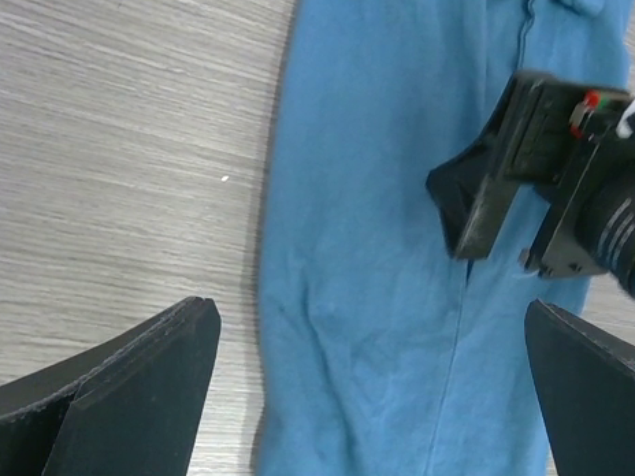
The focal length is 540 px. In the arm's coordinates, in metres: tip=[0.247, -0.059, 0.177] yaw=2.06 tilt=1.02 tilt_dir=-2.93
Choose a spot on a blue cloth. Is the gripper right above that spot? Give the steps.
Blue cloth: pixel (404, 450)
Spot straight below the gripper: (259, 300)
Offset right in the image ≈ 0.088 m
Offset up in the image ≈ -0.091 m
Image right, in the arm's axes = (cos(yaw), sin(yaw)) = (cos(2.06), sin(2.06)) = (-0.470, 0.883)
Image up, in the arm's axes = (-sin(yaw), cos(yaw)) = (-0.883, -0.470)
Move = offset right * image right + offset up * image up = 0.088 * (-0.470, 0.883) + (-0.091) * (-0.883, -0.470) = (0.039, 0.120) m
New position = tip + move = (0.247, -0.059) + (0.039, 0.120) = (0.286, 0.061) m
Length of the move = sqrt(0.039^2 + 0.120^2) = 0.126 m
Lined up (within 0.02 m)? 0.126 >= 0.02, so no
